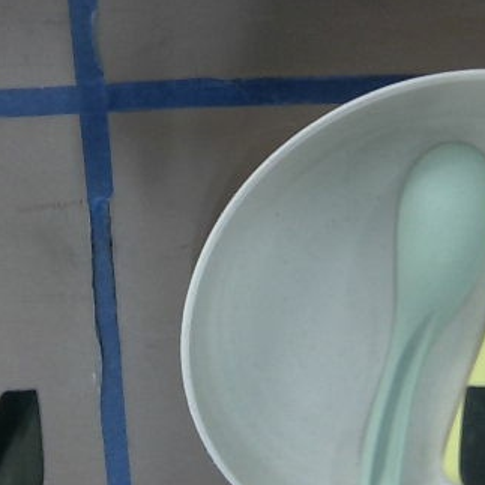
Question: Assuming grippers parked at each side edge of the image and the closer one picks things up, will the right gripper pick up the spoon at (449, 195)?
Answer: yes

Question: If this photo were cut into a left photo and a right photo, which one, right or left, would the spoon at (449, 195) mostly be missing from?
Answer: left

